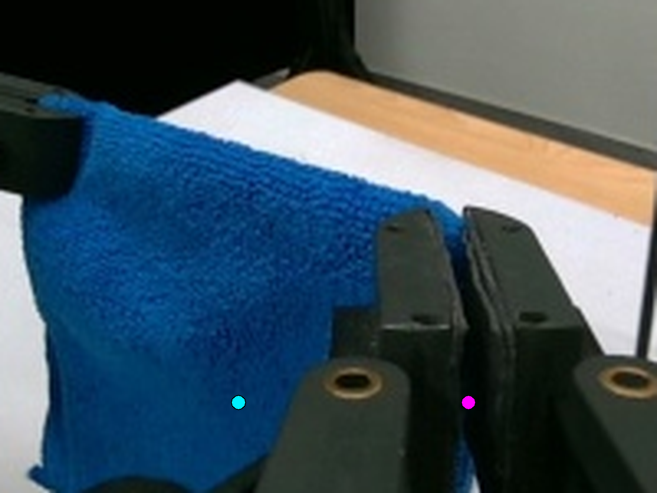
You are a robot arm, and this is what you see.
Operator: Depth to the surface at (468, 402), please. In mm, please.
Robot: The z-distance from the camera to the surface at (468, 402) is 88 millimeters.
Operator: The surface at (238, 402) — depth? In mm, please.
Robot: The camera sees the surface at (238, 402) at a depth of 175 millimeters.
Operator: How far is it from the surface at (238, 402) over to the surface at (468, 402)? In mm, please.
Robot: As the crow flies, the surface at (238, 402) to the surface at (468, 402) is 97 millimeters.
